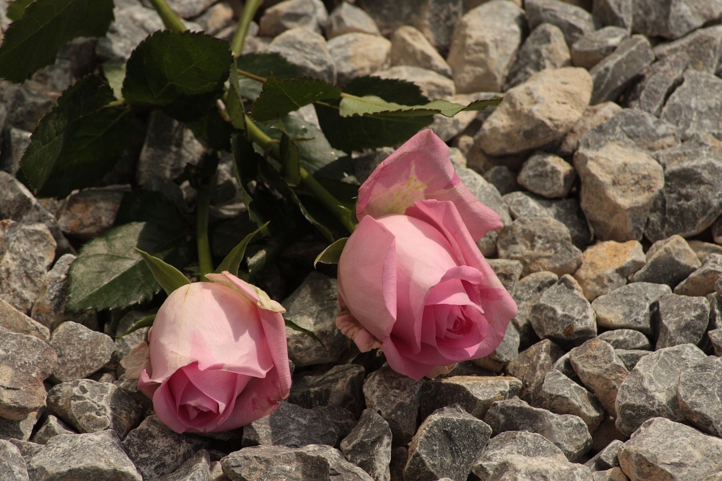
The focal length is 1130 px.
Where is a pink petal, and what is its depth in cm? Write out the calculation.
Position in the image: (422, 183)
Edges: (371, 173), (500, 219)
Size in pixels = √((500 − 371)² + (219 − 173)²) = 137 px
Physical size ≈ 3.6 cm
Depth = focal length × physical size ÷ size in pixels = 1130 × 3.6 ÷ 137 = 29.7 cm
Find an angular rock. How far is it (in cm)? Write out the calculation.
Position in the image: (536, 111)
Edges: (483, 147), (588, 77)
Size in pixels = √((588 − 483)² + (147 − 77)²) = 126 px
Physical size ≈ 4.4 cm
Depth = focal length × physical size ÷ size in pixels = 1130 × 4.4 ÷ 126 = 39.5 cm
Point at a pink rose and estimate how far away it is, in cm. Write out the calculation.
Position in the image: (420, 266)
Edges: (409, 141), (431, 375)
Size in pixels = √((431 − 409)² + (375 − 141)²) = 235 px
Physical size ≈ 6.0 cm
Depth = focal length × physical size ÷ size in pixels = 1130 × 6.0 ÷ 235 = 28.9 cm
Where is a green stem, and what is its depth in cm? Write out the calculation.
Position in the image: (304, 177)
Edges: (245, 121), (355, 227)
Size in pixels = √((355 − 245)² + (227 − 121)²) = 153 px
Physical size ≈ 4.5 cm
Depth = focal length × physical size ÷ size in pixels = 1130 × 4.5 ÷ 153 = 33.2 cm
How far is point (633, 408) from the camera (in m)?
0.30
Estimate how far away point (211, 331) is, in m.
0.28
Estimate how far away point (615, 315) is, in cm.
33.7
